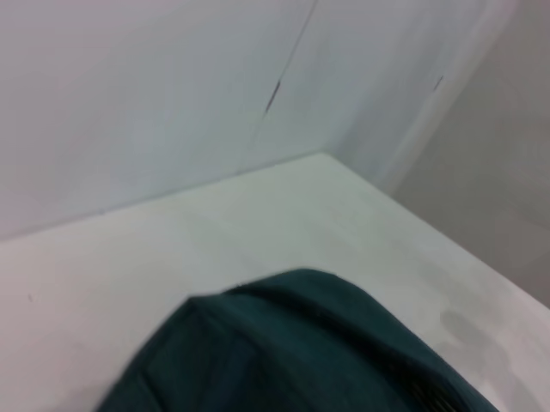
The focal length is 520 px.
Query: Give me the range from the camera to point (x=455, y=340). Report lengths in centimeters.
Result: About 64.4 cm
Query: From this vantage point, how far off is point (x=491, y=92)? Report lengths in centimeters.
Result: About 160.1 cm
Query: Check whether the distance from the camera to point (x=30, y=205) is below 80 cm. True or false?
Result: True
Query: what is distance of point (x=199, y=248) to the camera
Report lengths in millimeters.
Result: About 576 mm
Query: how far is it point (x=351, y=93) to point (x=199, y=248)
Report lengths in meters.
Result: About 0.444 m
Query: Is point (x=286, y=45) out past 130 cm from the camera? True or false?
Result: False
